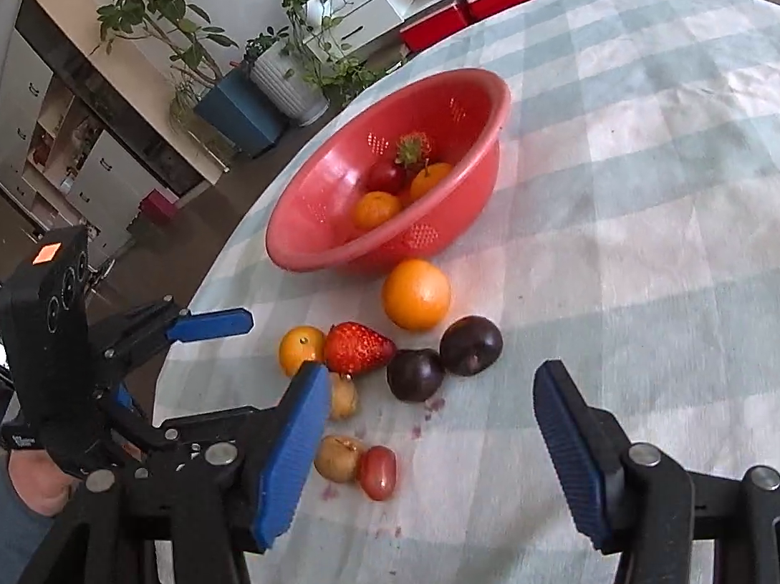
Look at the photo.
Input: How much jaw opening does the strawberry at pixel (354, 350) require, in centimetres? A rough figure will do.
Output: 3cm
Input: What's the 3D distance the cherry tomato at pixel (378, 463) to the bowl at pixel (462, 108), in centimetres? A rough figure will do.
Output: They're about 26cm apart.
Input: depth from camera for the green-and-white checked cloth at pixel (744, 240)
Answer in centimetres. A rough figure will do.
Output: That's 16cm.
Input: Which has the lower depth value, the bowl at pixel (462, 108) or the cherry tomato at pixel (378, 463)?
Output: The nearer one is the cherry tomato.
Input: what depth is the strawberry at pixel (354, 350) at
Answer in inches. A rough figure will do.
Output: It's 9in away.
